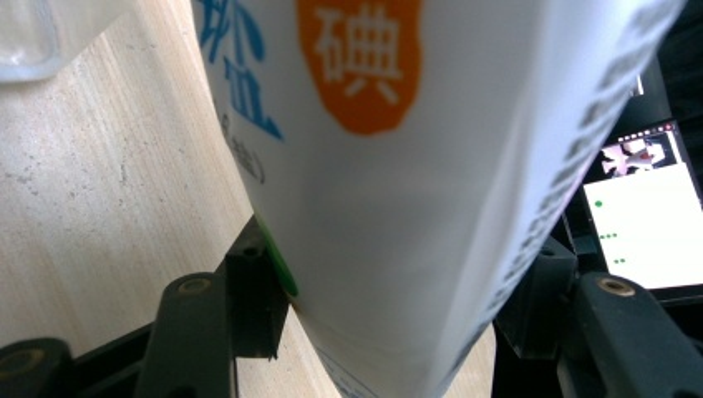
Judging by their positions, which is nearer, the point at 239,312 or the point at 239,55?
the point at 239,55

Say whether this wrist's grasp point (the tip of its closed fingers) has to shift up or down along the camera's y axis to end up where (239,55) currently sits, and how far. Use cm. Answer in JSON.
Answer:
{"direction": "up", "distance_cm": 2.5}

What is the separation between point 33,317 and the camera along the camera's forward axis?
0.100 metres

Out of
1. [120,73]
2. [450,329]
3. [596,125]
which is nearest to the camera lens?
[596,125]

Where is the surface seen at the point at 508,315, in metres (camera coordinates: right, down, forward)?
(0.036, 0.027, 0.082)

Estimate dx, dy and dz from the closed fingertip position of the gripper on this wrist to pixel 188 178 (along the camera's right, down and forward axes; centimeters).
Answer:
(-7.9, -1.5, 4.3)

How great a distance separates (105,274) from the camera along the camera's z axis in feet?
0.387

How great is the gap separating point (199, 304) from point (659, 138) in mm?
2189

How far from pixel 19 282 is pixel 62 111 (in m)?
0.057

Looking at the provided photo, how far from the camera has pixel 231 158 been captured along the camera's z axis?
18.0 centimetres

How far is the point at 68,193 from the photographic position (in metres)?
0.115

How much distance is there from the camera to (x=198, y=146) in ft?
0.539

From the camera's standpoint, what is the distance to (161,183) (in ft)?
0.473

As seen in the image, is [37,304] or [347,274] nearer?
[347,274]

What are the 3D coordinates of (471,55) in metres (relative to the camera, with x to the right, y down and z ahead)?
(0.013, -0.015, 0.038)

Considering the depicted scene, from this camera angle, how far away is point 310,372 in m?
0.185

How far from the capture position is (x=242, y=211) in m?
0.176

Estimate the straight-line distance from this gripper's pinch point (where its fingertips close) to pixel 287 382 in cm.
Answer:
10.7

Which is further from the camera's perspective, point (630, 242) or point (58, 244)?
point (630, 242)

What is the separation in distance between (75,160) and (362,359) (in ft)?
0.375

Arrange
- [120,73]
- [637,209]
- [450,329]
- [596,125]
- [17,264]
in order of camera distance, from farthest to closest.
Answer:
[637,209], [120,73], [17,264], [450,329], [596,125]

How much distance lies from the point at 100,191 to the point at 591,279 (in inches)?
5.71

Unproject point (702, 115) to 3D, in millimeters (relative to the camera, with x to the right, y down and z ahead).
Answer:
(1585, -376, 1619)

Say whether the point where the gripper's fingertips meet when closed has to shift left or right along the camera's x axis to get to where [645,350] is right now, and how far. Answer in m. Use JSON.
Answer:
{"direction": "right", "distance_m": 0.034}

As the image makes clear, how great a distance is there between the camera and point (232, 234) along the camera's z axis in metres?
0.167

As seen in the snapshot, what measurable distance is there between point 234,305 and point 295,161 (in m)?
0.040

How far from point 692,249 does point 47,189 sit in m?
2.245
